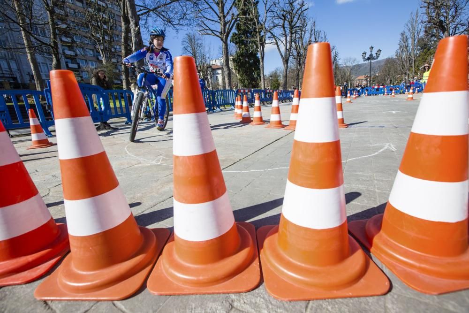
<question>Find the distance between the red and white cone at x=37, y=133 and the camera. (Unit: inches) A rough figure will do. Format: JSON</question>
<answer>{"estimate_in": 131}</answer>
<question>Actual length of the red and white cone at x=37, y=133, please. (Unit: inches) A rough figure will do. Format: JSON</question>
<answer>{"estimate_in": 20}</answer>
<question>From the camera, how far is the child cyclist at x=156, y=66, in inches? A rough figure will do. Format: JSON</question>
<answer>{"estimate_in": 130}</answer>
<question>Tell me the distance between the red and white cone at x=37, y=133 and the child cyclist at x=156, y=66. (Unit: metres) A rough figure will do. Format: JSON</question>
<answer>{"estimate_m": 1.70}</answer>
